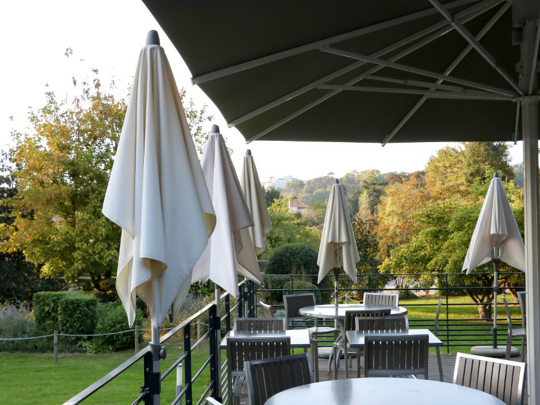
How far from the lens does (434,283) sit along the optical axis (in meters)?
16.2

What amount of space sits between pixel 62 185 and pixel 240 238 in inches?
574

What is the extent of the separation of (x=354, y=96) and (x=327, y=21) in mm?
1363

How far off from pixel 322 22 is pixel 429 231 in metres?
12.3

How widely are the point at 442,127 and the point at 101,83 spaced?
52.4 ft

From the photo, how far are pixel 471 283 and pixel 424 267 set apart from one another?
50.0 inches

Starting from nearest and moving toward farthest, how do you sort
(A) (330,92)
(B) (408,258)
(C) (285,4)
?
(C) (285,4)
(A) (330,92)
(B) (408,258)

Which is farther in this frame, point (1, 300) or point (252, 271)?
point (1, 300)

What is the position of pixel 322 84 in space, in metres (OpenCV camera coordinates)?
(0.34, -0.78, 3.61)

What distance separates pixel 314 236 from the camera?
24789mm

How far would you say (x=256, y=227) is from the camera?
16.9 feet

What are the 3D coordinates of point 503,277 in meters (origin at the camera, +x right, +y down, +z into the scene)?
(6.21, 1.98, 14.36)

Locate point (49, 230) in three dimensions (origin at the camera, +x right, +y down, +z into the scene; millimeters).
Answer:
(-6638, 843, 16717)

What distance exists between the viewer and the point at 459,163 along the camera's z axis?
80.3 feet

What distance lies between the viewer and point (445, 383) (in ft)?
9.43

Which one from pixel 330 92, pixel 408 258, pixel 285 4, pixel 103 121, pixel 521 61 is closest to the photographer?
pixel 285 4

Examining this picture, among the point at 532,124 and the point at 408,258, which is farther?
the point at 408,258

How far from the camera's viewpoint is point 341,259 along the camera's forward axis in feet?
24.3

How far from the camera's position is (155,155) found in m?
2.18

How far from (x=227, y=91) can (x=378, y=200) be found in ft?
97.3

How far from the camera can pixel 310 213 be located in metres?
33.6

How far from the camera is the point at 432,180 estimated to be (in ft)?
74.7

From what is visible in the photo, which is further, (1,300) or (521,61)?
(1,300)
